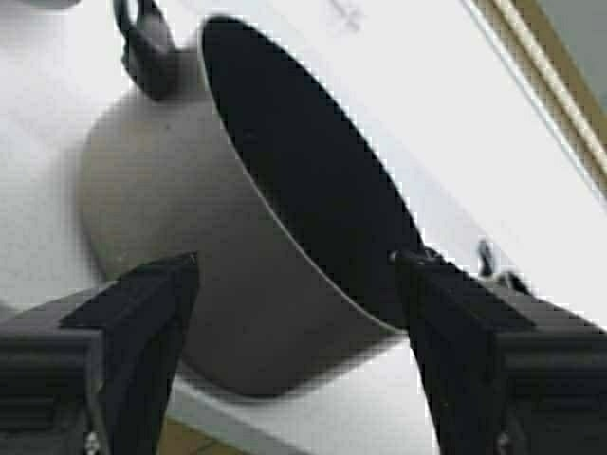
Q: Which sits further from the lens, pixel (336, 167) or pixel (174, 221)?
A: pixel (336, 167)
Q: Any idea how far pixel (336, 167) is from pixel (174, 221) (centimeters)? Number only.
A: 26.5
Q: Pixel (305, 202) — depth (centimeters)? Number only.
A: 63.0
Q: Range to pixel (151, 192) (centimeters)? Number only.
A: 39.4
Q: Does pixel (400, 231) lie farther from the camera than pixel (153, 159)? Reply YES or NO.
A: YES
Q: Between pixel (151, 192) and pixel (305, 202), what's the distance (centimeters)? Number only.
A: 25.6
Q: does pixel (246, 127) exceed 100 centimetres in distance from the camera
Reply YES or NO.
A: NO
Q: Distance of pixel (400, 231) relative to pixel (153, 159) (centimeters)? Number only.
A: 28.2
